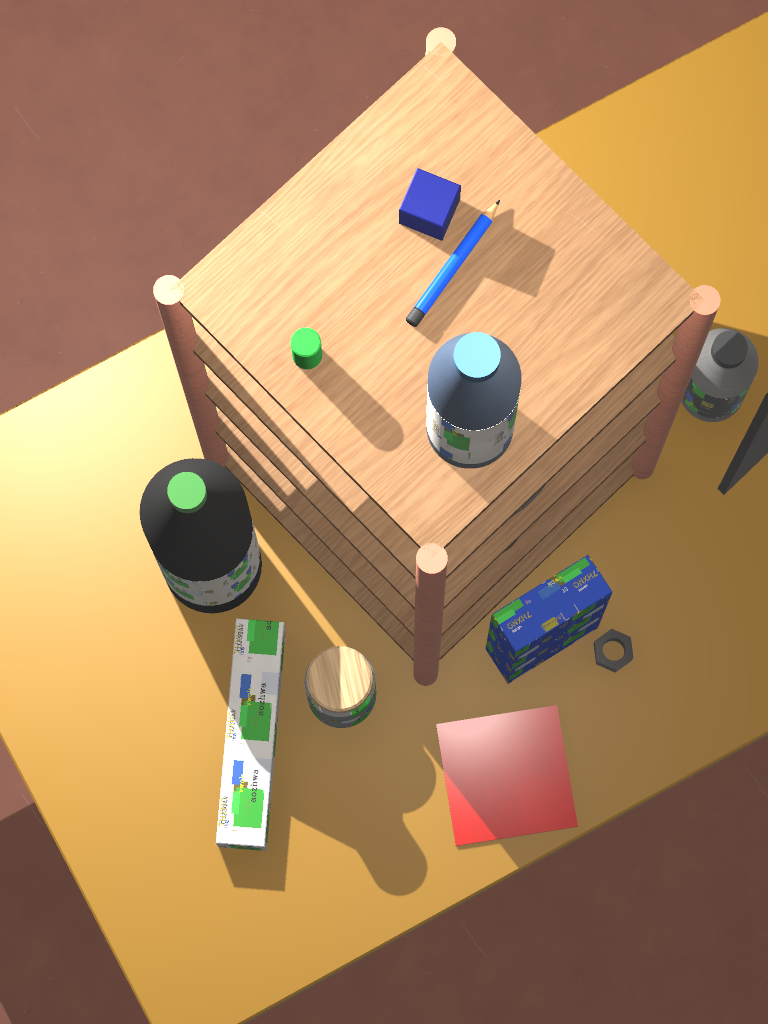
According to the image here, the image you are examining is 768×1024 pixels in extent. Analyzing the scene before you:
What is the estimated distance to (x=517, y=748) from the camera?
2472 millimetres

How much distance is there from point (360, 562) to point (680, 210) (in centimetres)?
48.0

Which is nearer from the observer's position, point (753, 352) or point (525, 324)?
point (525, 324)

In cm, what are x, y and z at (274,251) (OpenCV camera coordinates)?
(-7.8, -18.6, 201.1)

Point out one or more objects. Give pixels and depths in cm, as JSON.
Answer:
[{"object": "tile", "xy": [506, 775], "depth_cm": 246.7}, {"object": "bottle", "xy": [721, 376], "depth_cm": 242.1}]

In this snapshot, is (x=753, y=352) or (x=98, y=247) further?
(x=98, y=247)

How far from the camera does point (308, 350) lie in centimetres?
195.9

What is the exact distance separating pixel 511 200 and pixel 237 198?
4.299ft

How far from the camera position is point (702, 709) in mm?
2482

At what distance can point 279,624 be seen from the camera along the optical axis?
2.460 metres

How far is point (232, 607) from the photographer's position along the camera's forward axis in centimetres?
249.7

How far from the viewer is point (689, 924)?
10.227 feet

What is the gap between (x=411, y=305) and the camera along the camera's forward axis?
2.002m

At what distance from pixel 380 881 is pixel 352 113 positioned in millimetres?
1169

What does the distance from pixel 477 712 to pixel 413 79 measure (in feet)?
2.181

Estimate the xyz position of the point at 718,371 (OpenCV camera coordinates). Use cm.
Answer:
(28.7, -12.1, 241.8)

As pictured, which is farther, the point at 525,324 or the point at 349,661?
the point at 349,661

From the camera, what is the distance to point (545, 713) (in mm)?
2478
